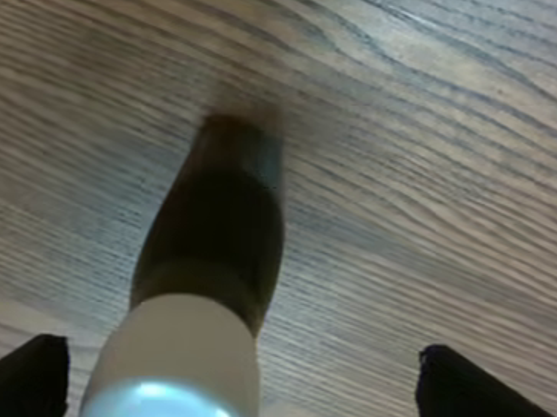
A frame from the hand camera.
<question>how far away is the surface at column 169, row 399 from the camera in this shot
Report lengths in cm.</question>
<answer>7.5</answer>
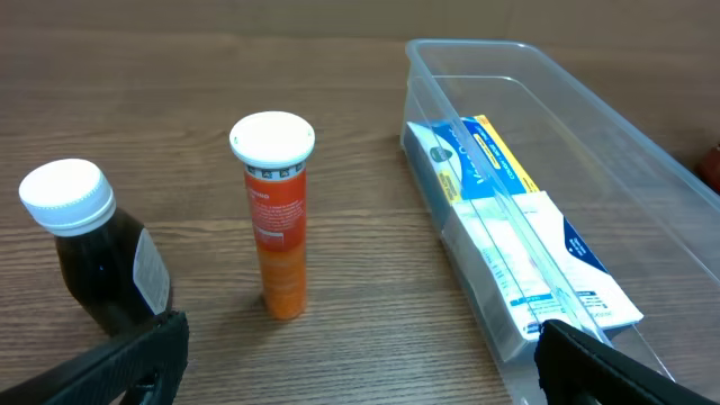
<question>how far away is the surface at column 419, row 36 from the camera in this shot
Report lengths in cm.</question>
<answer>59.7</answer>
